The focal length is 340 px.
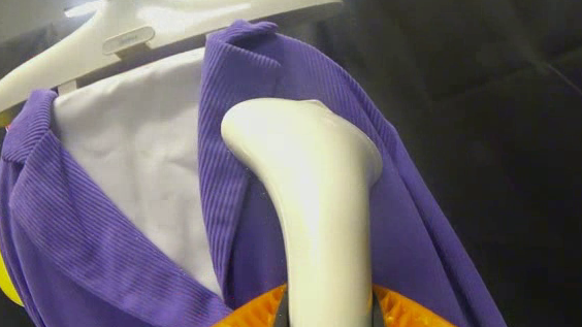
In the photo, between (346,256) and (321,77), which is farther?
(321,77)

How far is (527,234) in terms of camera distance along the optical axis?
1.836 ft

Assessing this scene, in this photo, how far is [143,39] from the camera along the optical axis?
243 mm

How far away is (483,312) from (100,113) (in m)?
0.344

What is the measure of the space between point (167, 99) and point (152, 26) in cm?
8.7

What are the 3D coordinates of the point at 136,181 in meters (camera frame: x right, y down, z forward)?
(-0.110, 0.016, 0.223)

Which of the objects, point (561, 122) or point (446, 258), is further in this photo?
point (561, 122)

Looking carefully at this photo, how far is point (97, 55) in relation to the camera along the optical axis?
246 millimetres

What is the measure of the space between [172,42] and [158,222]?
16.6 centimetres

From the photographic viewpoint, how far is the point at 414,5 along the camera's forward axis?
2.279 ft

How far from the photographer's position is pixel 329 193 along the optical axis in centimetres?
12.3

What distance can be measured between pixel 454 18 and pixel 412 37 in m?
0.164

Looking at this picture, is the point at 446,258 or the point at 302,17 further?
the point at 302,17

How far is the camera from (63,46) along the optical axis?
0.244 m

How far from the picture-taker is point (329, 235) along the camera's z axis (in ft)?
0.385

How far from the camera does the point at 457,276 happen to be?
221 millimetres

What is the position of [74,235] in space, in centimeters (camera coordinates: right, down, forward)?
(-13.9, 5.5, 18.1)
